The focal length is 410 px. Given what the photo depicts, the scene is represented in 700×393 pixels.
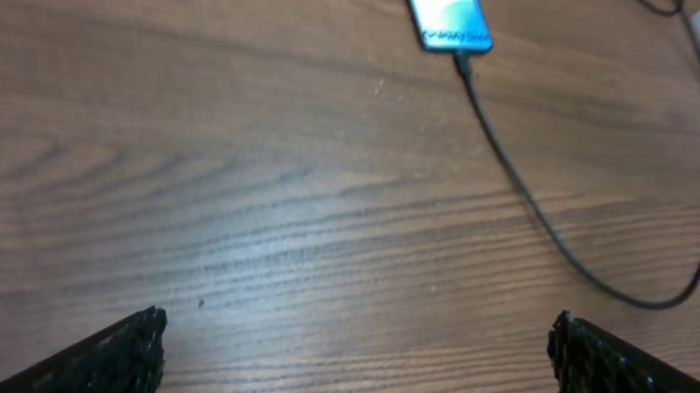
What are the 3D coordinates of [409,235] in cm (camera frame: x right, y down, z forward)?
(4.2, 2.8, 29.0)

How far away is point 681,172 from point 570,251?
20.9 centimetres

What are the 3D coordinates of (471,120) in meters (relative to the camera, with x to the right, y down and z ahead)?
(0.103, -0.065, 0.345)

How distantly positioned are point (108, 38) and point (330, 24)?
155mm

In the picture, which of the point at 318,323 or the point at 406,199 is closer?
the point at 318,323

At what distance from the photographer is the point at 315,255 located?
263 mm

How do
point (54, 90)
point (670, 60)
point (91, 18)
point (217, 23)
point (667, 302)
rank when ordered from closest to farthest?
point (54, 90), point (91, 18), point (217, 23), point (667, 302), point (670, 60)

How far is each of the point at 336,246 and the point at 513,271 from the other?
141 mm

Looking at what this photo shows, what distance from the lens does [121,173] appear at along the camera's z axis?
23.9 cm

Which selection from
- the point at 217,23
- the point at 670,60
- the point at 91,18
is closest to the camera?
the point at 91,18

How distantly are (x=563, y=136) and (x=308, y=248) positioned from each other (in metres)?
0.270

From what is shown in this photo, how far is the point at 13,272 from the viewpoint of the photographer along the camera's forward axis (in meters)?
0.208

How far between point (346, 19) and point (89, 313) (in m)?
0.269

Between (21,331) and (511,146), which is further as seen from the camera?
(511,146)

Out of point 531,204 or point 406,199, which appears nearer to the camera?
point 406,199

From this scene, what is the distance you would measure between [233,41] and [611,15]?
0.453m

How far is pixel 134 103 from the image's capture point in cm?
25.4

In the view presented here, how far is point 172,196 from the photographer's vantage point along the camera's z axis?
0.802 feet

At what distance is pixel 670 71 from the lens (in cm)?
48.7

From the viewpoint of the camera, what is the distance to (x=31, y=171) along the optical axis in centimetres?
22.4

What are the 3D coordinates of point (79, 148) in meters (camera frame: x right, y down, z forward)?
(-0.152, -0.027, 0.236)

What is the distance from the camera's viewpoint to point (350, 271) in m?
0.267

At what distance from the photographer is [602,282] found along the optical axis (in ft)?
1.097
